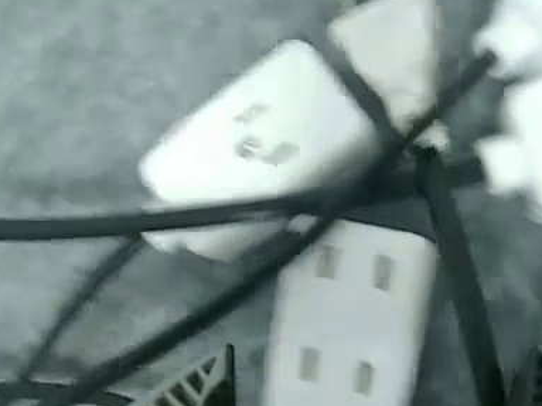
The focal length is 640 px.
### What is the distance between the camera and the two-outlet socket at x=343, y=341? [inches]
5.3 inches from the camera.

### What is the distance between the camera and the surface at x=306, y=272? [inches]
5.6 inches from the camera.

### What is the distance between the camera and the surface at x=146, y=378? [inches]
6.5 inches from the camera.

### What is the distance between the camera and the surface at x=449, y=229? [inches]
5.2 inches from the camera.

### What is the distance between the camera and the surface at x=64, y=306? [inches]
6.7 inches from the camera.

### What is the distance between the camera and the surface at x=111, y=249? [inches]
6.9 inches from the camera.

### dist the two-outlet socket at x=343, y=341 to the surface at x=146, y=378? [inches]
Best guess: 2.3 inches.

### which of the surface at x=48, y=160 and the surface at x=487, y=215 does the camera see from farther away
The farther one is the surface at x=48, y=160.

